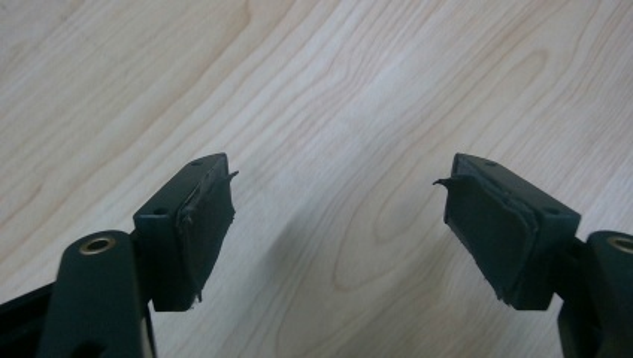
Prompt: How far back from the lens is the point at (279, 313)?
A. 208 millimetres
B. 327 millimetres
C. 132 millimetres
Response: C

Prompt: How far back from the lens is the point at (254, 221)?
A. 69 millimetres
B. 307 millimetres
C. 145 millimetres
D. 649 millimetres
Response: C

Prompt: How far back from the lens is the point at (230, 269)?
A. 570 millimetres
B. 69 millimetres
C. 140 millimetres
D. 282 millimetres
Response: C

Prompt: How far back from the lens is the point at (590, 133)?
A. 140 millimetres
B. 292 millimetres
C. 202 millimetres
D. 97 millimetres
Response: A

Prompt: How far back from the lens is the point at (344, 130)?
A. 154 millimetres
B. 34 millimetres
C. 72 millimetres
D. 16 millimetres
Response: A

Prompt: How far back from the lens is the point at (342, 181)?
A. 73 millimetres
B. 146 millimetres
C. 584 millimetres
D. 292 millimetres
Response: B

